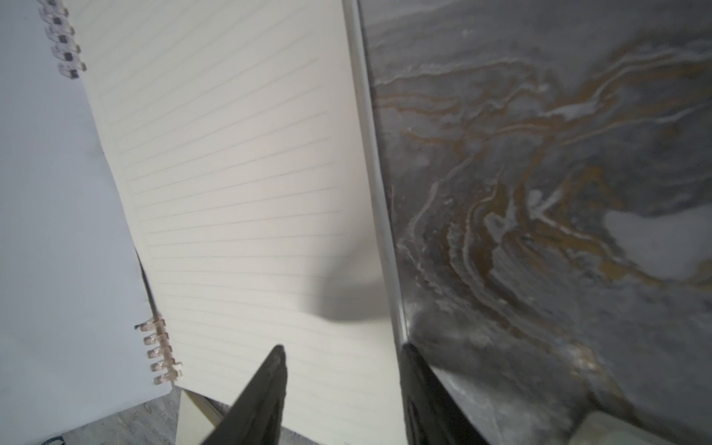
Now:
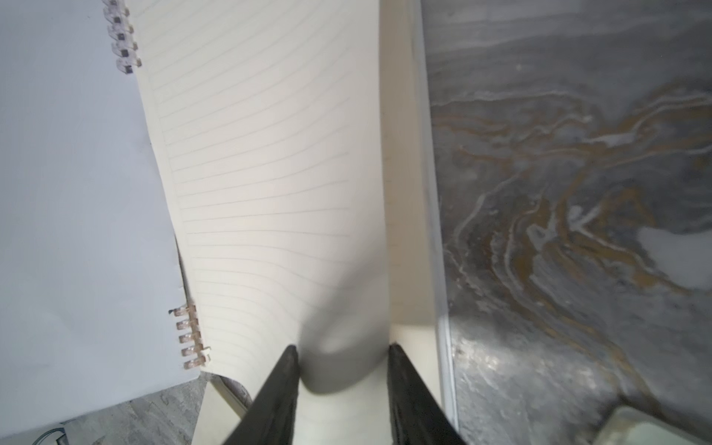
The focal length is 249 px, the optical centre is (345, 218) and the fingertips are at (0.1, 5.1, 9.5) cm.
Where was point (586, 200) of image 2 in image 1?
[546, 183]
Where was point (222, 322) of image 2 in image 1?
[193, 337]
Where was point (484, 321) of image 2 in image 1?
[446, 321]
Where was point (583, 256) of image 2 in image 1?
[545, 246]
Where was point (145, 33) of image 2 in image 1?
[86, 34]
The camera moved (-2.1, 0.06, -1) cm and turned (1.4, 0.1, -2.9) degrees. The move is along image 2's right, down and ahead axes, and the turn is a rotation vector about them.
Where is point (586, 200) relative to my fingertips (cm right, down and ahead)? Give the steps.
Same point in image 1: (546, 183)
Lens distortion: small
Corrected for the turn = (546, 183) rotated by (-1.4, -0.1, 2.9) degrees = (546, 199)
Parallax in x = 546 - 586 = -40 px
Pixels from centre = 546 - 345 = 201 px
Depth = (focal length * move right - pixels from centre * move ahead) / parallax = (249 * (-2.1) - 201 * (-1)) / (-40) = (-522.9 - (-201)) / (-40) = -321.9 / (-40) = 8.0 cm
Right of the camera = (x - centre x) * depth / focal length = (586 - 345) * 8.0 / 249 = 7.7 cm
Down from the camera = (y - centre y) * depth / focal length = (200 - 218) * 8.0 / 249 = -0.6 cm
Offset = (right, down, depth) - fingertips = (7.7, -0.6, 8.0) - (0.1, 5.1, 9.5) = (7.6, -5.7, -1.5) cm
Would the fingertips close on that exact spot? no
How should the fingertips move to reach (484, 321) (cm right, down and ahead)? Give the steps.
Same point in image 1: (446, 321)
Lens distortion: small
Corrected for the turn = (446, 321) rotated by (-1.4, -0.1, 2.9) degrees = (441, 333)
Parallax in x = 441 - 484 = -43 px
Pixels from centre = 441 - 345 = 96 px
Depth = (focal length * move right - pixels from centre * move ahead) / parallax = (249 * (-2.1) - 96 * (-1)) / (-43) = (-522.9 - (-96)) / (-43) = -426.9 / (-43) = 9.9 cm
Right of the camera ~ 5.6 cm
Down from the camera ~ 3.8 cm
Offset = (right, down, depth) - fingertips = (5.6, 3.8, 9.9) - (0.1, 5.1, 9.5) = (5.5, -1.3, 0.4) cm
Would the fingertips close on that exact spot? no
